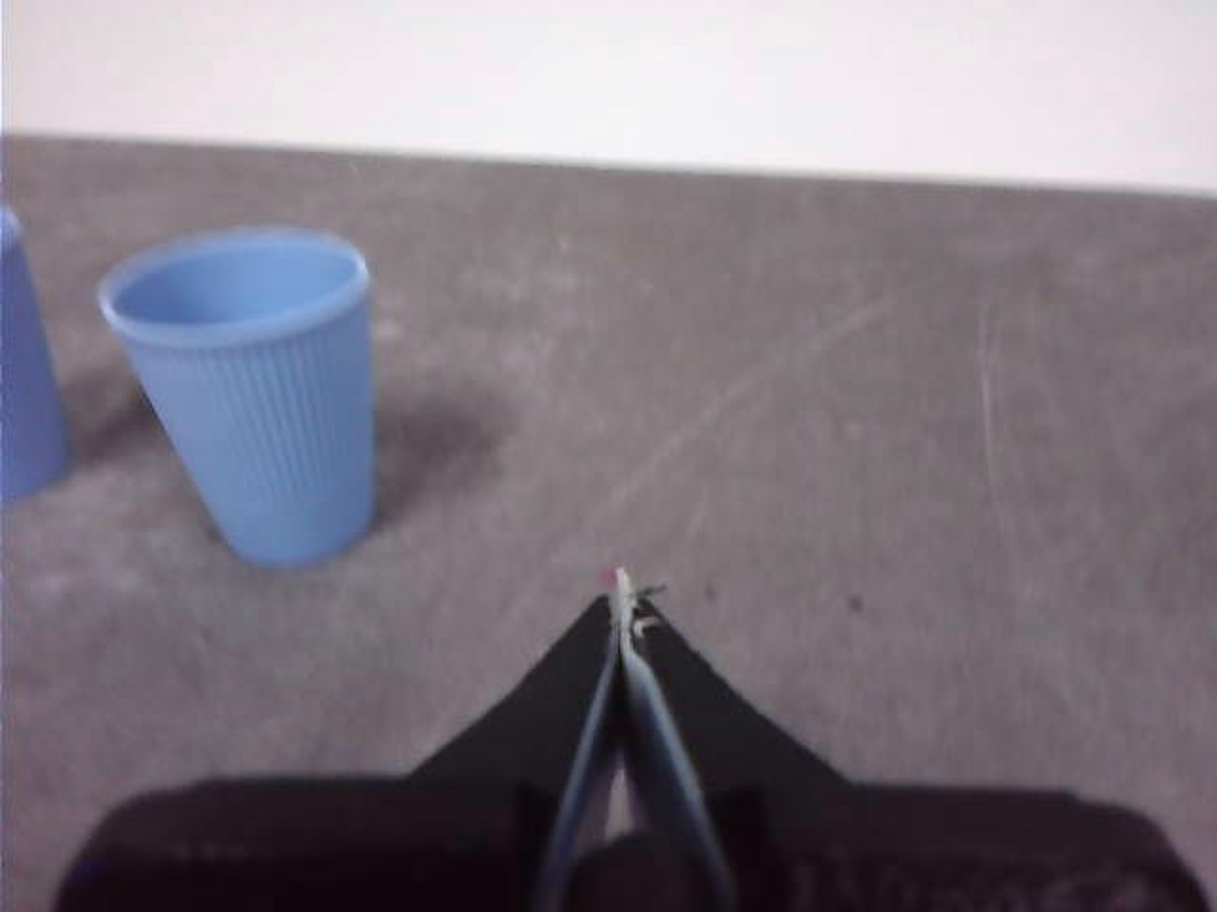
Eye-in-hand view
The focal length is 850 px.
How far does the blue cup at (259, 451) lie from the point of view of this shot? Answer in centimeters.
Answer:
28.8 cm
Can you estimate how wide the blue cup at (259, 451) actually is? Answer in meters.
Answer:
0.075 m
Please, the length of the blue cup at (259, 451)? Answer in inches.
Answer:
4.8 in
